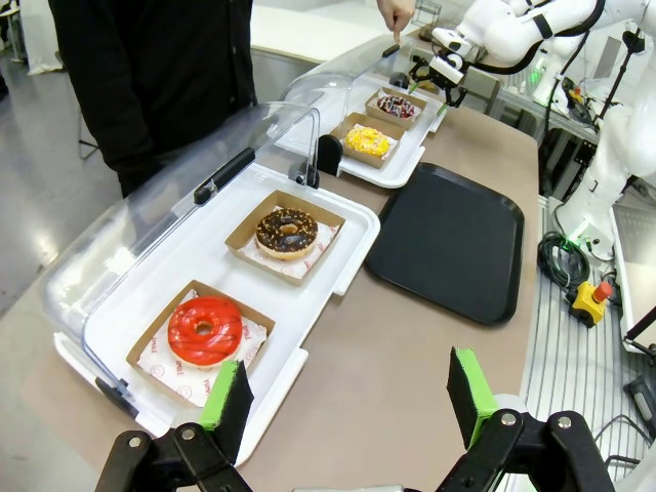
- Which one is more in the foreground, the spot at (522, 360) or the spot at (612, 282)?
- Looks like the spot at (522, 360).
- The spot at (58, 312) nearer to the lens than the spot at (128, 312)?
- yep
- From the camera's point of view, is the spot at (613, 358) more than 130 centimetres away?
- nope
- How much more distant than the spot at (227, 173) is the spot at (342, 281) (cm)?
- It's 10.8 centimetres deeper.
